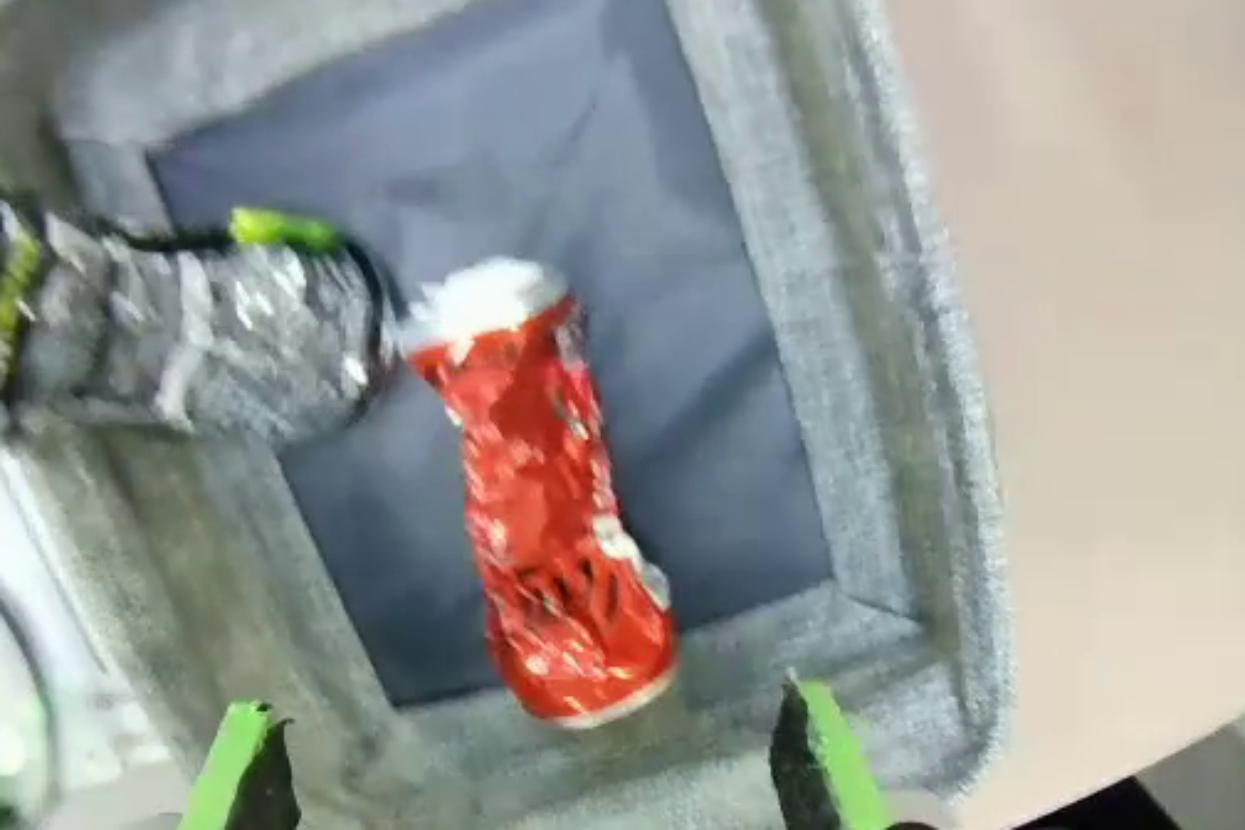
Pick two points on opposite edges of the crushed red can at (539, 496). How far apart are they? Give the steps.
Actual size: about 12.8 cm
Edge pixels: (467, 269), (610, 716)
Size in pixels = sqrt((610 - 467)^2 + (716 - 269)^2) = 469 px
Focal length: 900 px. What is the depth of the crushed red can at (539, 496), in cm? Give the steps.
Distance = focal length * actual size / size in pixels = 900 * 12.8 / 469 = 24.6 cm
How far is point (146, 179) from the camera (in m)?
0.254
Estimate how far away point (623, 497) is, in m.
0.278
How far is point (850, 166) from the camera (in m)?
0.194
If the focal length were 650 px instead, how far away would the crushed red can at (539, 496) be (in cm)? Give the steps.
Distance = focal length * actual size / size in pixels = 650 * 12.8 / 469 = 17.7 cm
